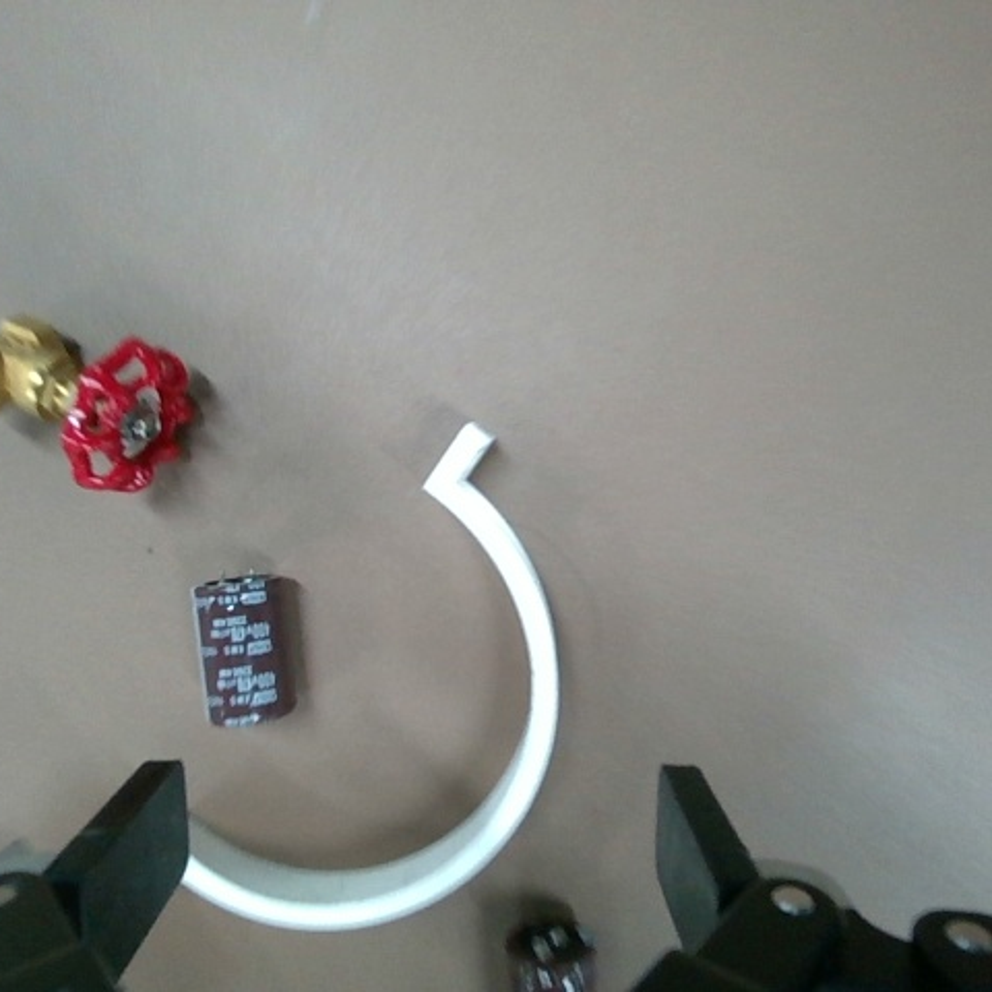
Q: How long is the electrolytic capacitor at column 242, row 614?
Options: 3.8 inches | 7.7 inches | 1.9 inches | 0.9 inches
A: 1.9 inches
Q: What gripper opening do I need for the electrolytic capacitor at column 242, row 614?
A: 1.1 inches
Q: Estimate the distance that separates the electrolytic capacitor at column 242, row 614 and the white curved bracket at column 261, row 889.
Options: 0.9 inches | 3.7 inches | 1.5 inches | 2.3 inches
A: 3.7 inches
